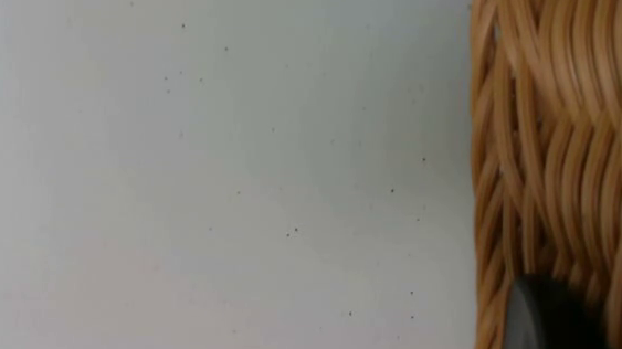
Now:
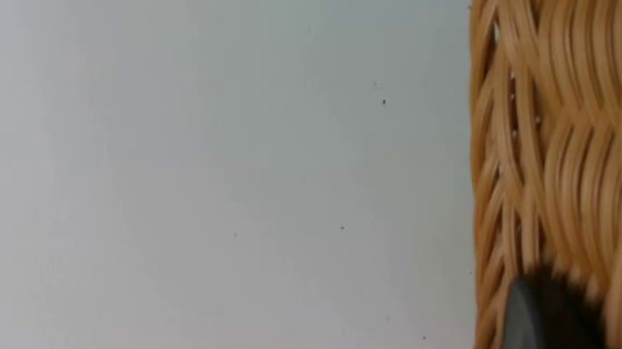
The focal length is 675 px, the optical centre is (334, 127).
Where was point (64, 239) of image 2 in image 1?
out of view
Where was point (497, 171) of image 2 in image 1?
moved
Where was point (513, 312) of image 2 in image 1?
on the gripper
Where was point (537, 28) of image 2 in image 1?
moved
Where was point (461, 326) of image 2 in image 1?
[223, 6]
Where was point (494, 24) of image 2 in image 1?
moved
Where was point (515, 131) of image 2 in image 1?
moved
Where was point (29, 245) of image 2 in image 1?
out of view
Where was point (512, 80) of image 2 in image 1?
moved
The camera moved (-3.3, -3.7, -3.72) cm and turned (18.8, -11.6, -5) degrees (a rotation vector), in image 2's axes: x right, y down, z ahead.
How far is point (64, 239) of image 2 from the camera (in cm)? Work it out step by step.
Same point in image 1: out of view, so can't triangulate
Depth by eye ≈ 19.8 cm
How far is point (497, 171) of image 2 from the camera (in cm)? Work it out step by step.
Same point in image 1: it moved, so can't triangulate
Depth by eye ≈ 13.0 cm
